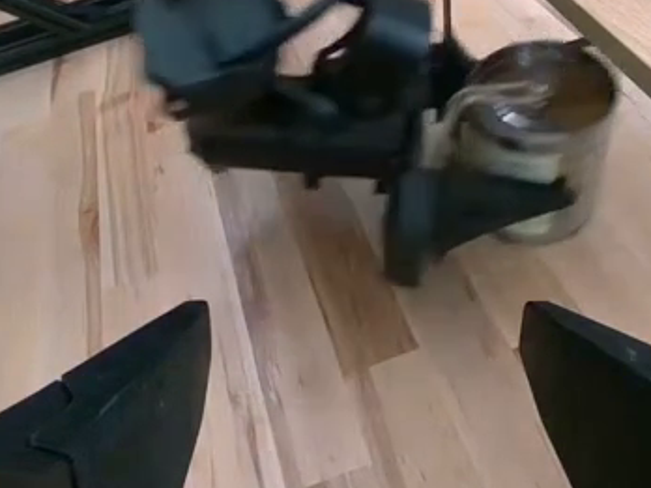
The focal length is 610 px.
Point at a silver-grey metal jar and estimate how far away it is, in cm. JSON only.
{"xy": [535, 103], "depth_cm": 31.3}
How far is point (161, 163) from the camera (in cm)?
48.6
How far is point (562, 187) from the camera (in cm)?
32.0
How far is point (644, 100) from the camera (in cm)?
43.1
